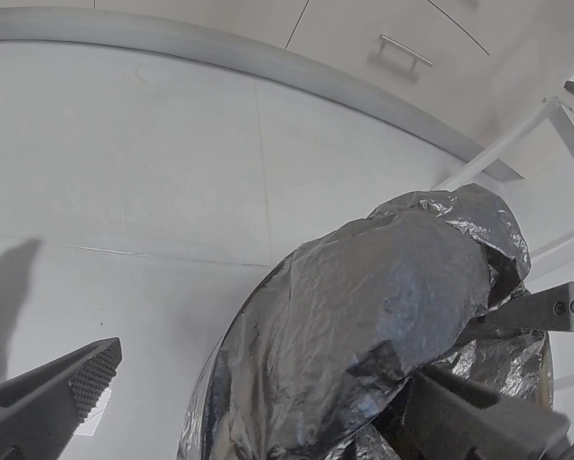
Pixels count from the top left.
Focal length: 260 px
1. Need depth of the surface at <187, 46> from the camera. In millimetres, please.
466mm
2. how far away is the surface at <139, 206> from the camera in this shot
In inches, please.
12.2in
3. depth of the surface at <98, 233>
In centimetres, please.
27.0cm
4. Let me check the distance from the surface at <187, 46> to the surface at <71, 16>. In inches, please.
10.3in
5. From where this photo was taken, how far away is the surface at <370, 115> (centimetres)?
72.6cm
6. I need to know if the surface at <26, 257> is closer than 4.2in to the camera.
No
